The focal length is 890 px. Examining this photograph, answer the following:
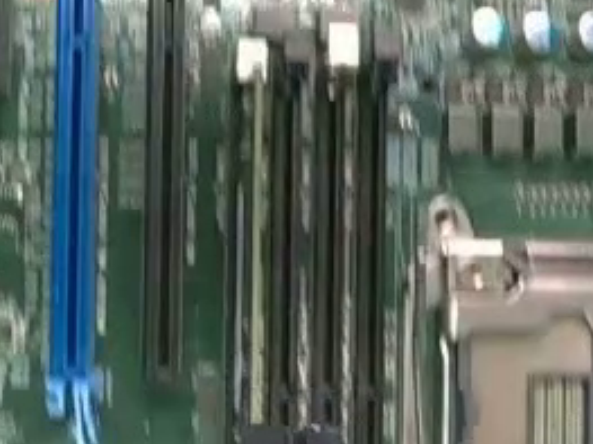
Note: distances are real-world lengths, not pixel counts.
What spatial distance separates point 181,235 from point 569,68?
10.3 centimetres

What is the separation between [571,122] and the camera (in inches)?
8.57

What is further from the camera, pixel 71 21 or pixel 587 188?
pixel 587 188

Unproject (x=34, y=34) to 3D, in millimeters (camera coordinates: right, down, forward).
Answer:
(-61, -44, 202)

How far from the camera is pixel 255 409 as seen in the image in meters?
0.21

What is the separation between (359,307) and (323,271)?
0.48 inches

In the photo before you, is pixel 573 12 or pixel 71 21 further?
pixel 573 12

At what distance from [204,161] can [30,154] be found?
0.04 meters

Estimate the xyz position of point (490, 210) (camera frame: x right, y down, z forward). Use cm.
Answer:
(4.7, -0.3, 21.8)

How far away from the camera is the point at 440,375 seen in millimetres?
215

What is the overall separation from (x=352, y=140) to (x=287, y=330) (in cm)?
4.7

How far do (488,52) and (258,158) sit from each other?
0.06m

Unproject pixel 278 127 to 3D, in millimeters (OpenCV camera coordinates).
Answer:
(-4, -22, 208)

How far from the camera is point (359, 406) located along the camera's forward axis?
0.697 ft

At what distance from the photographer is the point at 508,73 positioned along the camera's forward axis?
218mm

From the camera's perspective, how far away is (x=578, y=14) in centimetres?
22.1

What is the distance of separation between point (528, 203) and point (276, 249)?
0.06 metres

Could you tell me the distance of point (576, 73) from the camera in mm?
221

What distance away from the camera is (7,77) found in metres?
0.20

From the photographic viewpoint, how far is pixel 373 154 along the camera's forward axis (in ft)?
0.70
